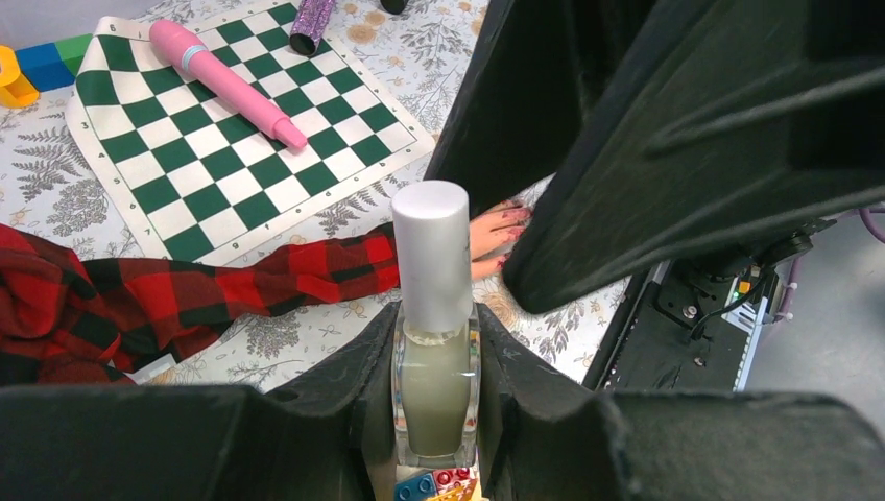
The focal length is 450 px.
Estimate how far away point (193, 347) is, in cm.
40.4
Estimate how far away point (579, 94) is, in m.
0.122
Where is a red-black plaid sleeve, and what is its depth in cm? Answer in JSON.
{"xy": [96, 313], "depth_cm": 33.6}
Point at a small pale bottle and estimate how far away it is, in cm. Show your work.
Position in the image: (434, 367)
Opposite edges: (396, 324), (478, 324)
Size in pixels = 478 - 396 = 82 px
Real size ~ 2.0 cm
Distance = focal length * real size / size in pixels = 450 * 2.0 / 82 = 11.0 cm
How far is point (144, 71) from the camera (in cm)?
53.4
